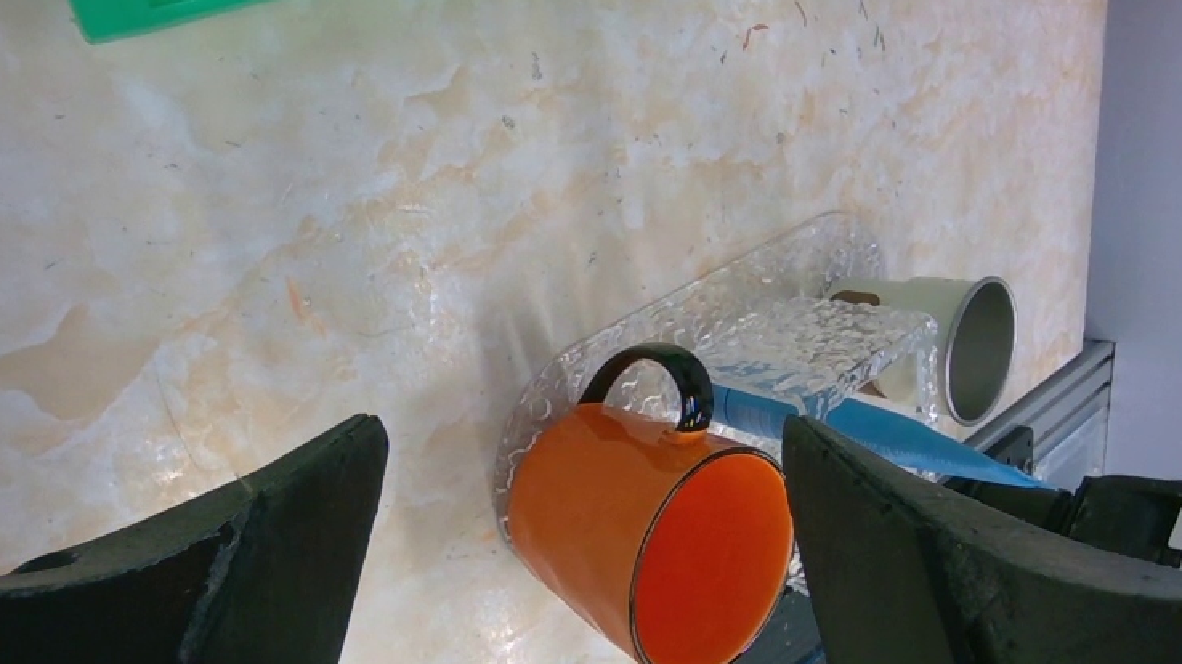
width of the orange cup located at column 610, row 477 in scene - 4.4 in
